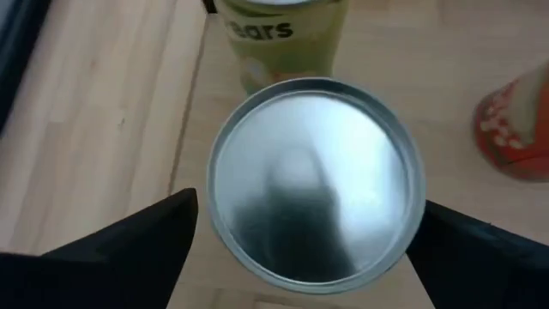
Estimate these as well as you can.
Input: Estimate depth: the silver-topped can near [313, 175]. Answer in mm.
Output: 89
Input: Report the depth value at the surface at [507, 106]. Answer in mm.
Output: 157
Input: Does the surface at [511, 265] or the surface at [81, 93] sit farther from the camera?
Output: surface at [81, 93]
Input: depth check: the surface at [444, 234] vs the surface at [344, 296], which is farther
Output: surface at [344, 296]
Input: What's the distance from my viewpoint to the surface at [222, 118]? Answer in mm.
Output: 191
